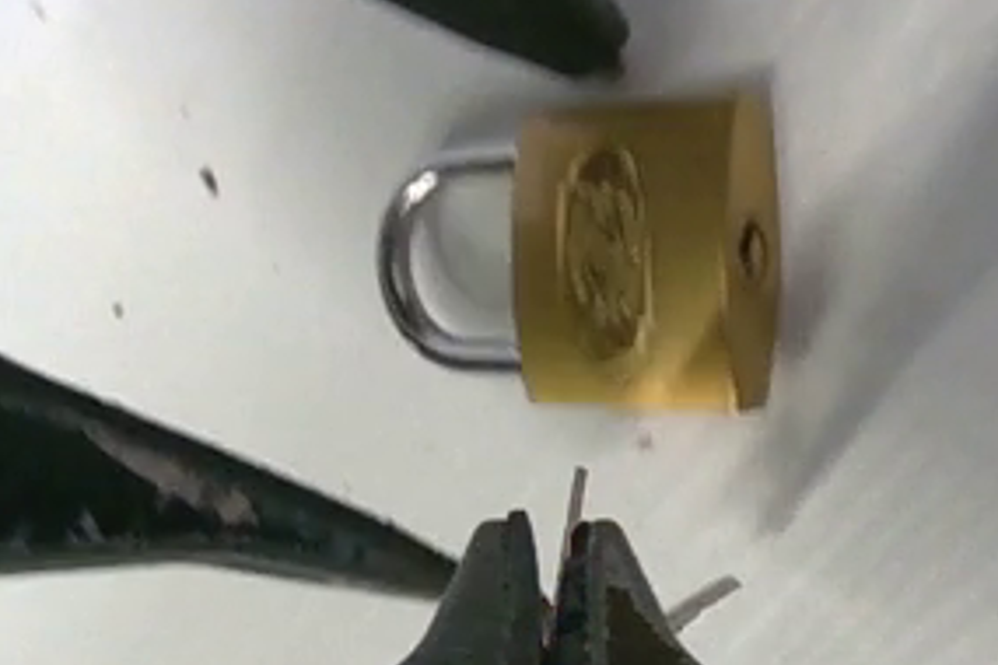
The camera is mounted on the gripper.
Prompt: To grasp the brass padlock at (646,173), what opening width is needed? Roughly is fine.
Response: roughly 3 centimeters

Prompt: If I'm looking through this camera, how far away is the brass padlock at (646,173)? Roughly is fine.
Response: roughly 17 centimeters

